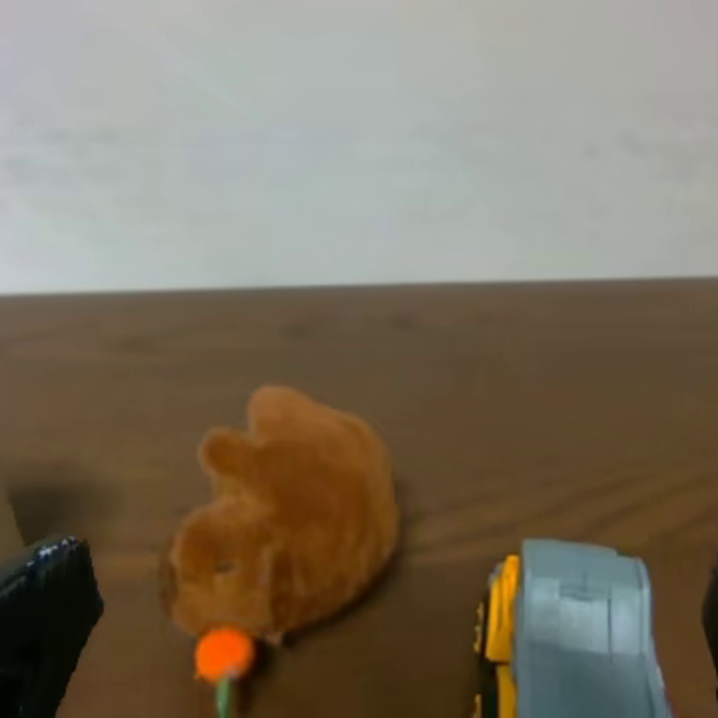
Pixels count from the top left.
The lateral correction needed for the brown plush @ (292,511) is to the left.
Moving straight along its axis, the tool tip reaches the level of the brown plush @ (292,511) after 14.1 centimetres.
